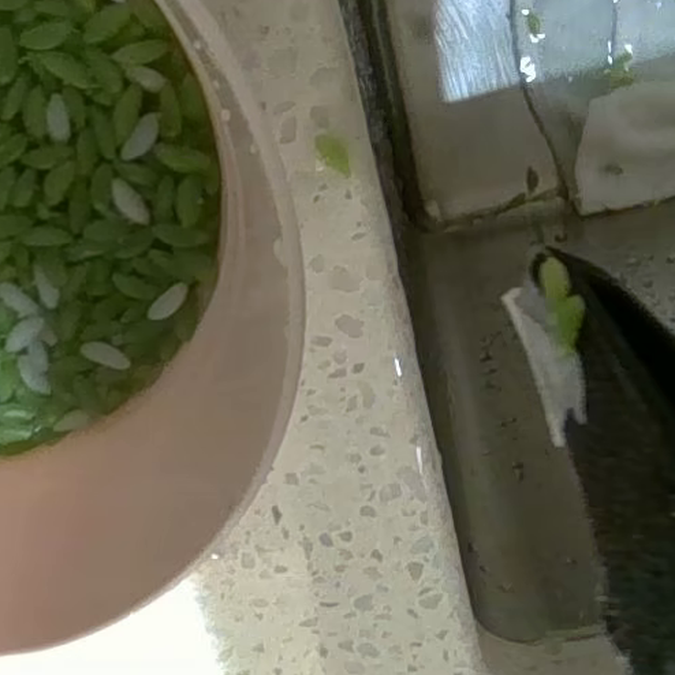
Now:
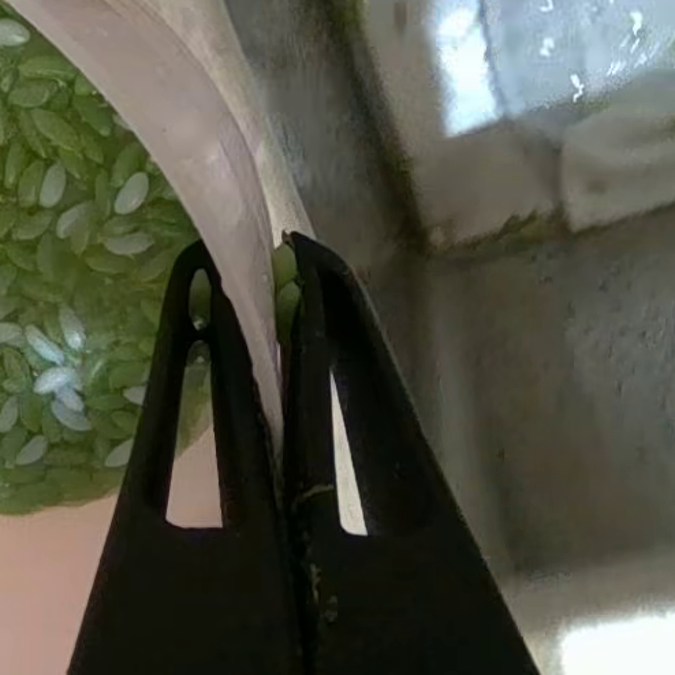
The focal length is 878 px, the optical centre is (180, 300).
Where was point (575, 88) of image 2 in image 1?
[604, 58]
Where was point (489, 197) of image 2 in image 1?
[494, 170]
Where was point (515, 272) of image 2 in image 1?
[521, 256]
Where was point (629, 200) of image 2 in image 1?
[646, 185]
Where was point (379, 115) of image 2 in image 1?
[385, 68]
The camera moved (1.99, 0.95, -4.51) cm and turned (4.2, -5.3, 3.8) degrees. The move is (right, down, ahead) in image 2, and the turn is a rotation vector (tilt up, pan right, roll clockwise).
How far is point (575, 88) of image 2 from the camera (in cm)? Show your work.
In image 1: (604, 58)
Lens distortion: small
With the camera's turn undone = (604, 58) rotated by (-4.2, 5.3, -3.8) degrees = (684, 85)
Parallax in x = 684 - 575 = 109 px
Pixels from centre = 684 - 180 = 504 px
Depth = (focal length · move right - pixels from centre · move ahead) / parallax = (878 · 1.99 - 504 · (-4.51)) / 109 = (1747.22 - (-2273.04)) / 109 = 4020.26 / 109 = 36.9 cm
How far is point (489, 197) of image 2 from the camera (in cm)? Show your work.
In image 1: (494, 170)
Lens distortion: small
With the camera's turn undone = (494, 170) rotated by (-4.2, 5.3, -3.8) degrees = (578, 208)
Parallax in x = 578 - 489 = 89 px
Pixels from centre = 578 - 180 = 398 px
Depth = (focal length · move right - pixels from centre · move ahead) / parallax = (878 · 1.99 - 398 · (-4.51)) / 89 = (1747.22 - (-1794.98)) / 89 = 3542.2 / 89 = 39.8 cm
